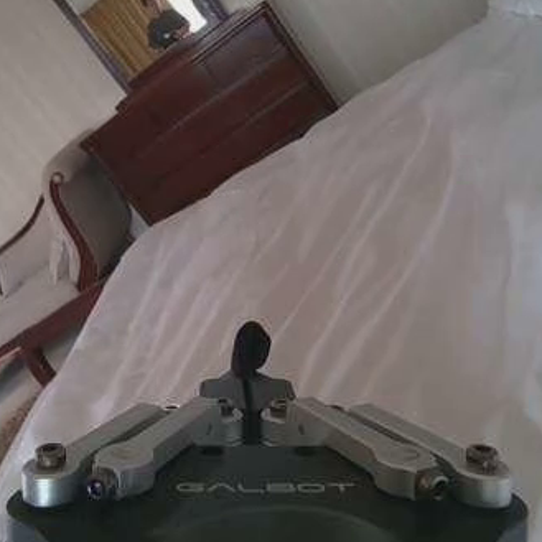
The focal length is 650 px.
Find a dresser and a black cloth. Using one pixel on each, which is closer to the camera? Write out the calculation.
Dresser: pixel (231, 96), depth ≈ 311.6 cm
Black cloth: pixel (170, 23), depth ≈ 343.9 cm
Comparison: 311.6 < 343.9
Closer: dresser
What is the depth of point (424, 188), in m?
0.921
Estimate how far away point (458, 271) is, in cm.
71.5
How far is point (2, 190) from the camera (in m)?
3.980
